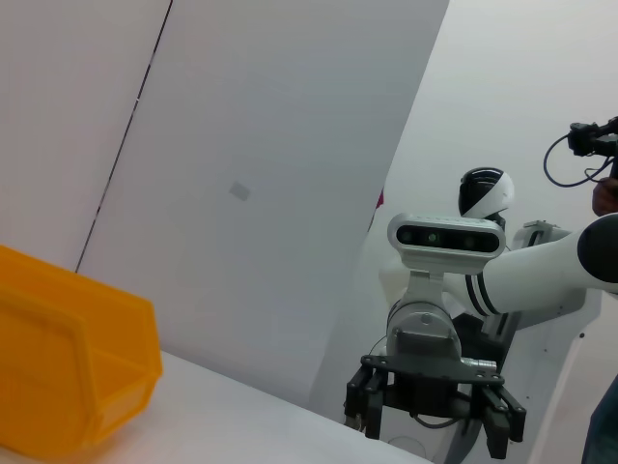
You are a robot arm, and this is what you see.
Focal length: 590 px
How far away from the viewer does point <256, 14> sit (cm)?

The estimated depth of point <256, 14> from the camera is 89.4 centimeters.

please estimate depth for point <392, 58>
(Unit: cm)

In this image, the depth of point <392, 58> is roughly 87.1 centimeters.

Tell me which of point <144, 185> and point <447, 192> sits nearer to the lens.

Of point <144, 185> and point <447, 192>, the shallower in depth is point <144, 185>.

